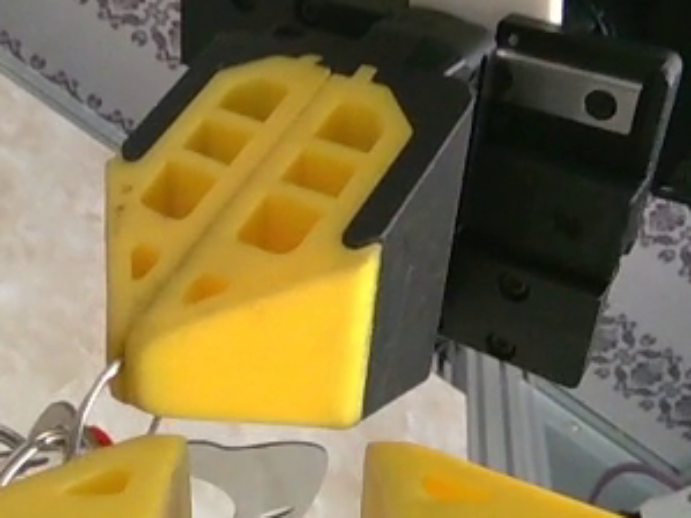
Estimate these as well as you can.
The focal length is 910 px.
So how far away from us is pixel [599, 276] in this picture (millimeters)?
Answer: ~181mm
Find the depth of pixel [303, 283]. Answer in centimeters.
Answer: ~13.2cm
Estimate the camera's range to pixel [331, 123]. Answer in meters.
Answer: ~0.152m
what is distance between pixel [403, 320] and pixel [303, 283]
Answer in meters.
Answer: ~0.028m
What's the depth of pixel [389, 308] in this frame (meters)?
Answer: ~0.146m
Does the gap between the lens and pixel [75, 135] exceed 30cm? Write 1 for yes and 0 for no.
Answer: 1
